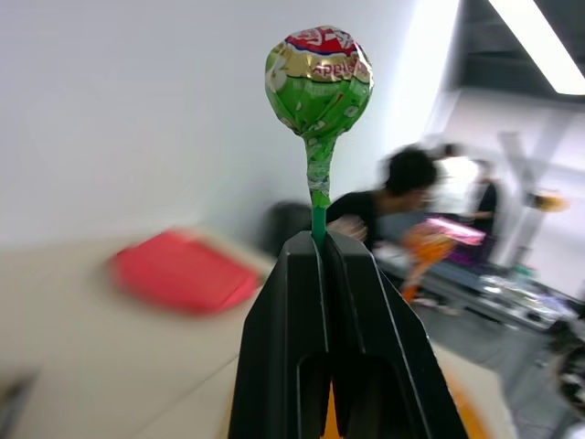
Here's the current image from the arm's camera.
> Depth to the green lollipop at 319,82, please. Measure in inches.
3.7 inches
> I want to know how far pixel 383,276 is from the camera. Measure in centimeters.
7.2 centimeters
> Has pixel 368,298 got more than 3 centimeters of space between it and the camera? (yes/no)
Yes
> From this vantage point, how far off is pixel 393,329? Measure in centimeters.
6.1 centimeters
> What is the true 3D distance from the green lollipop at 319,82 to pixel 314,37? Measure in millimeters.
17 millimeters
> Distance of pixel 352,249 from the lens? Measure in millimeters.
82 millimeters
